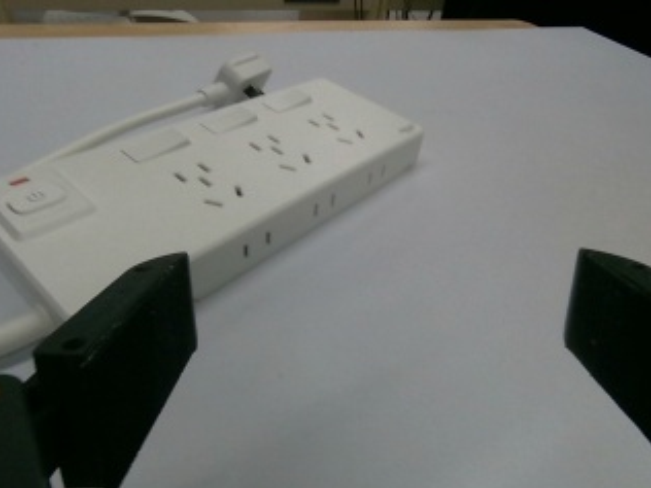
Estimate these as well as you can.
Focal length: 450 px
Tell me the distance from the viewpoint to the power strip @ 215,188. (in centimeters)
Around 19.5cm.
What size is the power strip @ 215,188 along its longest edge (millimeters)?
Around 212mm, longest side.
